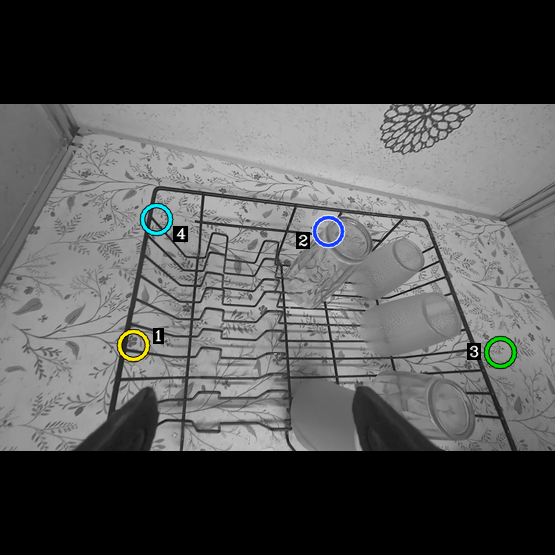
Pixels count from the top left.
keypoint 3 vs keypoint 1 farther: Keypoint 3.
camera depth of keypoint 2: 0.274 m.
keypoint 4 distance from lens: 0.394 m.
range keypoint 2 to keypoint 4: 0.318 m.
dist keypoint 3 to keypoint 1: 0.697 m.
